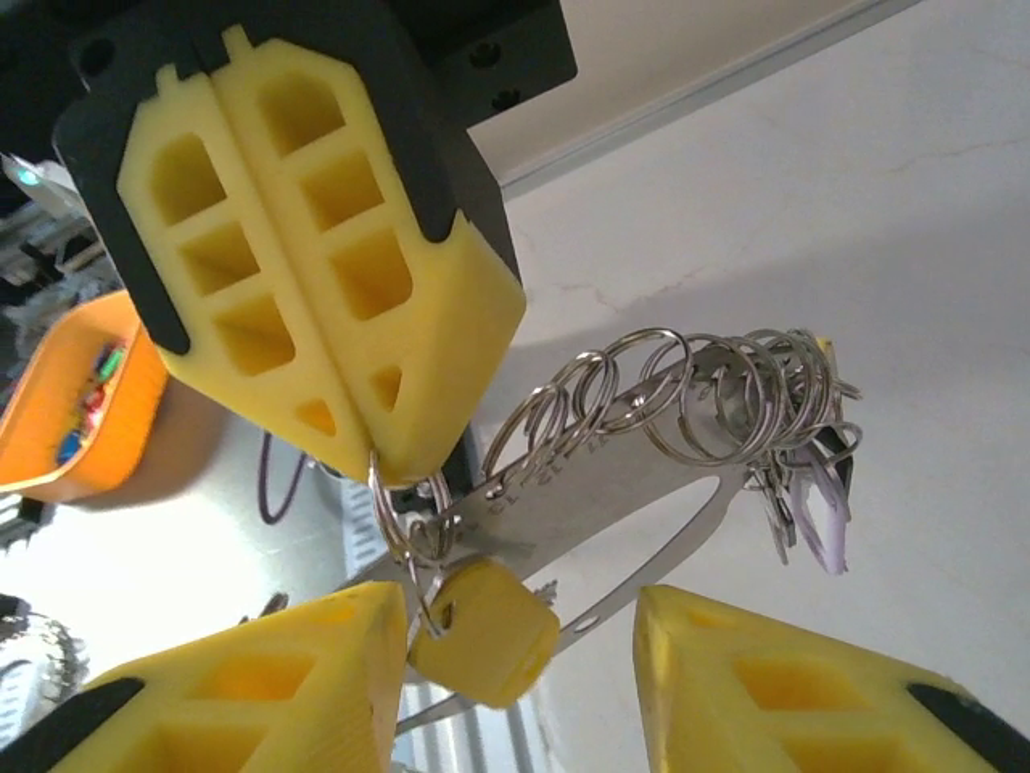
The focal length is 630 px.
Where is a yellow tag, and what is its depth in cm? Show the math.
Location: (483, 632)
Edges: (459, 692), (518, 580)
Apparent size = sqrt((518 - 459)^2 + (692 - 580)^2) = 127 px
Real size ≈ 2.1 cm
Distance from the camera = focal length * real size / apparent size = 630 * 2.1 / 127 = 10.4 cm
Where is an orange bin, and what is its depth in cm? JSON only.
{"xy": [73, 403], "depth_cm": 74.4}
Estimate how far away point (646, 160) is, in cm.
62.4
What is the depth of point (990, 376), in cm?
40.1
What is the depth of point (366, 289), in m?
0.092
